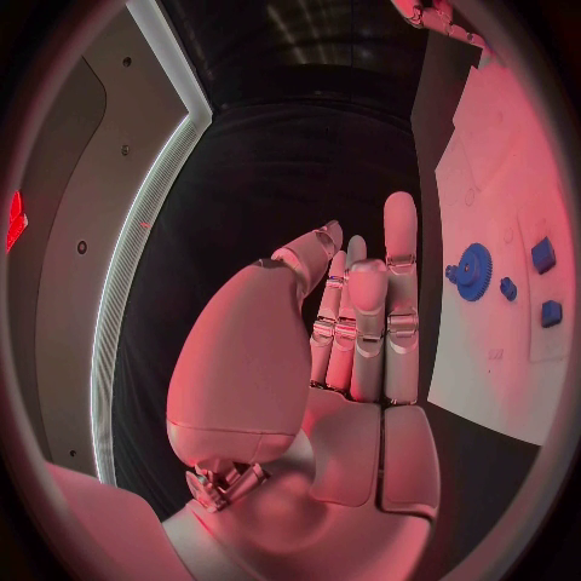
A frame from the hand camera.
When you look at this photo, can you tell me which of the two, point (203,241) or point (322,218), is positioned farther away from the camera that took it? Point (203,241)
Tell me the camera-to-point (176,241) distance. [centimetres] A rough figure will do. 91 centimeters
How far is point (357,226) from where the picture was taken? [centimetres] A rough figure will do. 58 centimeters
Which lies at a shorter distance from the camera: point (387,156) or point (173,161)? Point (387,156)
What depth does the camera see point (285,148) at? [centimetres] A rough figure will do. 81 centimeters
